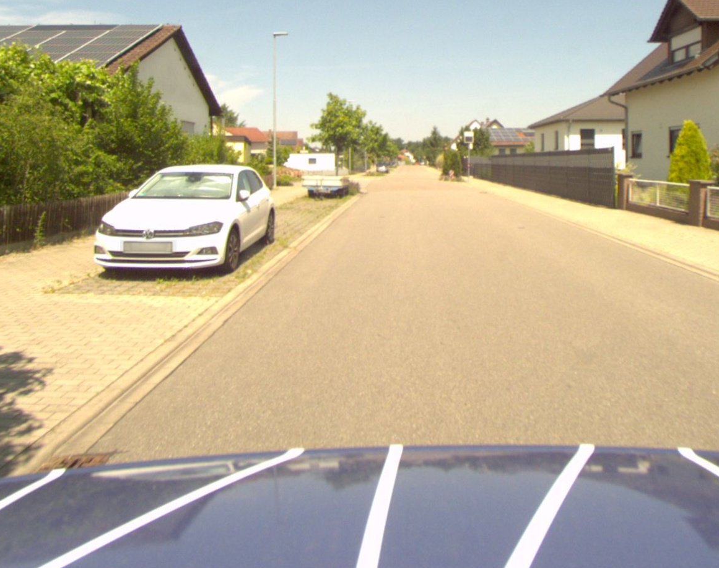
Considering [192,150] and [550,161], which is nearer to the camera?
[192,150]

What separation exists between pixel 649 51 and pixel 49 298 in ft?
77.6

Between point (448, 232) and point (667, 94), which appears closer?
point (448, 232)

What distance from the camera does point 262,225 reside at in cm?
955

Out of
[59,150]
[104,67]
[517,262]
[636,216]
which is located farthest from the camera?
[104,67]

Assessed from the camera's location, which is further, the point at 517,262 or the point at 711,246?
the point at 711,246

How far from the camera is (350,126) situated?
81.6 ft

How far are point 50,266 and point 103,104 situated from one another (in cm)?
835

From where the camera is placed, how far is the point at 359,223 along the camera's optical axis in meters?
14.7

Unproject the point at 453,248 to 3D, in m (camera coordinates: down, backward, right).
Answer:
(-0.65, -9.85, 1.67)

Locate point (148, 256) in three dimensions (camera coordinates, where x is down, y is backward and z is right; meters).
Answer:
(-0.39, -7.13, -2.53)

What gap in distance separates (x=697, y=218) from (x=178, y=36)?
1965cm

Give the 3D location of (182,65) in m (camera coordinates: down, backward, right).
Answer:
(-9.19, -22.93, -7.43)

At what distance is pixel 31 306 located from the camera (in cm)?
680

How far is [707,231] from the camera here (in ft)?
36.0

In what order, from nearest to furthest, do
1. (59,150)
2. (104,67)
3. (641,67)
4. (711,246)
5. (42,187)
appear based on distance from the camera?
1. (711,246)
2. (59,150)
3. (42,187)
4. (104,67)
5. (641,67)

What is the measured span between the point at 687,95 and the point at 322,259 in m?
15.3

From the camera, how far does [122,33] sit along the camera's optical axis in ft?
66.6

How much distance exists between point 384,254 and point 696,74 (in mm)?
14114

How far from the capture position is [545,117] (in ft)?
133

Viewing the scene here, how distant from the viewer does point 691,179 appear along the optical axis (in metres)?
11.8

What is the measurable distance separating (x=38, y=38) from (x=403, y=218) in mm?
15734

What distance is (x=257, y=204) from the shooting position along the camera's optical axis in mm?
9449
